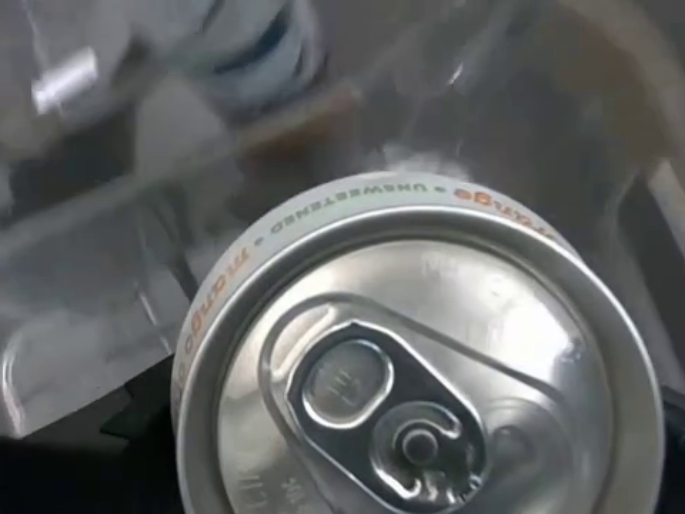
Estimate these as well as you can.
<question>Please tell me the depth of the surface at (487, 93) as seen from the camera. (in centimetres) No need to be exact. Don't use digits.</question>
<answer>twenty centimetres</answer>
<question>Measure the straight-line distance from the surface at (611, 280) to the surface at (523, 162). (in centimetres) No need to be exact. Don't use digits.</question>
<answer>six centimetres</answer>
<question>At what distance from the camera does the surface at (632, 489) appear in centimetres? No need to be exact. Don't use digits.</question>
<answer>six centimetres</answer>
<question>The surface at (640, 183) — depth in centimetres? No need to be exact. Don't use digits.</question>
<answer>twenty centimetres</answer>
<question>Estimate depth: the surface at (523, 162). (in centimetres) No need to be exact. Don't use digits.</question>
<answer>twenty centimetres</answer>
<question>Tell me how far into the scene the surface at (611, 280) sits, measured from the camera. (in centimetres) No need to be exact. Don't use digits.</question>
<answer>twenty centimetres</answer>
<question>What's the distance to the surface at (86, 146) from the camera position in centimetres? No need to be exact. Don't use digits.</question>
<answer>twenty-one centimetres</answer>
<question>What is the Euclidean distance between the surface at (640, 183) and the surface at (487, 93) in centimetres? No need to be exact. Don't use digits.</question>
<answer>eight centimetres</answer>
